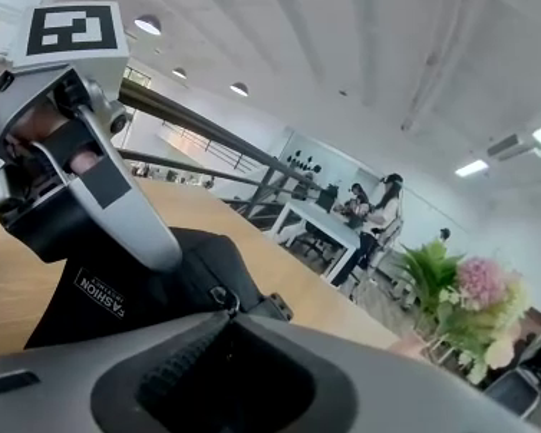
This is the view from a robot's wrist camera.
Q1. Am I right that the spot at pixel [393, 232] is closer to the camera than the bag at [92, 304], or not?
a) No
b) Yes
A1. a

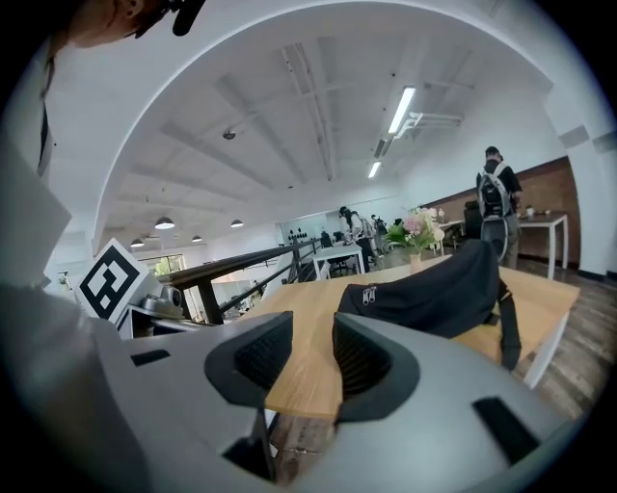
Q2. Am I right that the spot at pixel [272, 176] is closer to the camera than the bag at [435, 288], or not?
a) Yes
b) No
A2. b

